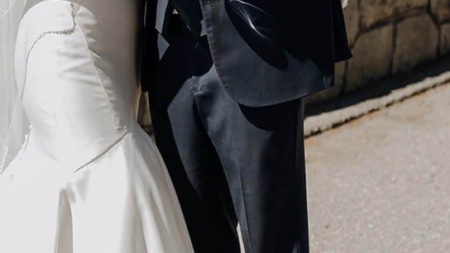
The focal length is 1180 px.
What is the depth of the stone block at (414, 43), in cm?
712.9
